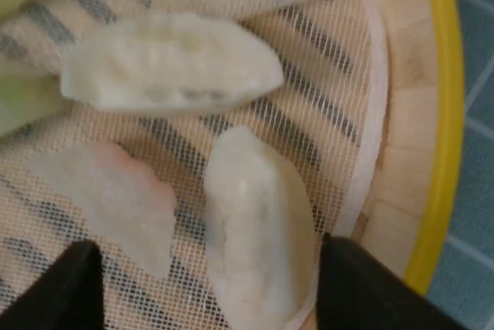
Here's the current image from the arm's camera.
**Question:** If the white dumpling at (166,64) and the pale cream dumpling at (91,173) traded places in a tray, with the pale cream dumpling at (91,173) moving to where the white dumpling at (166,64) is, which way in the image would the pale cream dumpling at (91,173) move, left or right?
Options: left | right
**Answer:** right

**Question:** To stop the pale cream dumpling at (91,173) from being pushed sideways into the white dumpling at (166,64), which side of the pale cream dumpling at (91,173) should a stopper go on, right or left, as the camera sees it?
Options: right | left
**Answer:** right

